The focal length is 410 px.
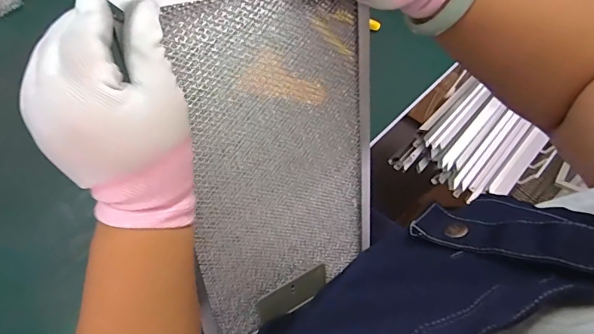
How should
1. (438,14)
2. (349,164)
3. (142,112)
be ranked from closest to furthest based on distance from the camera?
(142,112) < (438,14) < (349,164)

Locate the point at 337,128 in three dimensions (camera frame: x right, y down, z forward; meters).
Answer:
(0.035, -0.035, 0.378)

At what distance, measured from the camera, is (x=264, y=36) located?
0.292m

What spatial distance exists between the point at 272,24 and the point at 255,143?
92 millimetres

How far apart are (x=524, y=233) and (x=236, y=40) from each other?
0.212 metres

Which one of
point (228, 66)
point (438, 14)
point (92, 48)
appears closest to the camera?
point (92, 48)

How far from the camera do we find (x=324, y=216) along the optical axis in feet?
1.392

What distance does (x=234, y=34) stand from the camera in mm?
276

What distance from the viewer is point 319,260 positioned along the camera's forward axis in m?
0.441

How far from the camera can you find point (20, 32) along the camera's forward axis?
19.59 inches

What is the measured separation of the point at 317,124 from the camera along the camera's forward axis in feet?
1.184

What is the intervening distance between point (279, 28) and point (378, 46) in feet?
0.861

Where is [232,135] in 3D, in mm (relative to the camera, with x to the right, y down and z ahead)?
(-51, -24, 309)

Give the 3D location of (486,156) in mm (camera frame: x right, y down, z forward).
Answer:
(283, -16, 666)

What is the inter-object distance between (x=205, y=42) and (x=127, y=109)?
87 mm

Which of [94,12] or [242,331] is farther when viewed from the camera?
[242,331]

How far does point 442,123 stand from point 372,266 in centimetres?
44.7

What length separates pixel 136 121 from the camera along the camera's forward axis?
0.208m

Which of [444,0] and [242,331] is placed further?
[242,331]

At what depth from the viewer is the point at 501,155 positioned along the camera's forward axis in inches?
26.01

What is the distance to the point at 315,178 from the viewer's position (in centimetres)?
39.4

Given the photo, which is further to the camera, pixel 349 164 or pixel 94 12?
pixel 349 164

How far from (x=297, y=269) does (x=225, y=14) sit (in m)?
0.267
